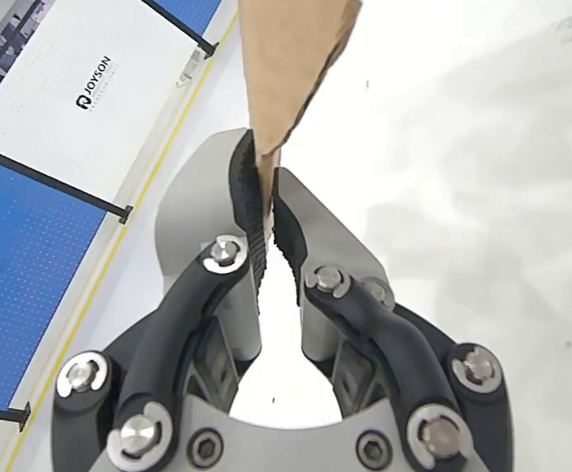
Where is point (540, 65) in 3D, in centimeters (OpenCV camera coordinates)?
(16.6, -10.9, 23.8)

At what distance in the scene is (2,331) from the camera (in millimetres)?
2347

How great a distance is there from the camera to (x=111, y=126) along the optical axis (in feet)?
8.169

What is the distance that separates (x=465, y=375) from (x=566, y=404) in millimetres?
146

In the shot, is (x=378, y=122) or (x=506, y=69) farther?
(x=378, y=122)

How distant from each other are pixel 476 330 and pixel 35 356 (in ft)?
9.352

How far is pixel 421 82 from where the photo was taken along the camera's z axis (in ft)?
1.015

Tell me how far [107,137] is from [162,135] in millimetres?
361

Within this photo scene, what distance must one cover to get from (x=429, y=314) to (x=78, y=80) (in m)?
2.702

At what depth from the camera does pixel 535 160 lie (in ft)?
0.731

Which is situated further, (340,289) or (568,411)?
(568,411)

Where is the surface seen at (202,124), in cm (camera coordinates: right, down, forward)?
(-50.1, -66.3, 230.6)

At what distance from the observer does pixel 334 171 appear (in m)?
0.347

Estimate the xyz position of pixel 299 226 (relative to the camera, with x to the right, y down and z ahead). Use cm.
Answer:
(0.3, -0.2, 10.0)

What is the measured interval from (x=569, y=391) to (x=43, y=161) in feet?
8.849

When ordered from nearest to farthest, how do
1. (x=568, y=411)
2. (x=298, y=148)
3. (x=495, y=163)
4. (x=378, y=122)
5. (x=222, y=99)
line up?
1. (x=568, y=411)
2. (x=495, y=163)
3. (x=378, y=122)
4. (x=298, y=148)
5. (x=222, y=99)

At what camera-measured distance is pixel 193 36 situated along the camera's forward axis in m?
2.678

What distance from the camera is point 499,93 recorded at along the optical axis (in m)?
0.254

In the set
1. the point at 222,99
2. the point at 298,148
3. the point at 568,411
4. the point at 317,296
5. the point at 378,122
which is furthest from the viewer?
the point at 222,99

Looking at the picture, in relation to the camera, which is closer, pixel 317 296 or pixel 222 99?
pixel 317 296

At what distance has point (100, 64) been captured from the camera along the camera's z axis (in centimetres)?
238.5

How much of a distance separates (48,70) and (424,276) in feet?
8.859

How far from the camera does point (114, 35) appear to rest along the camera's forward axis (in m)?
2.403
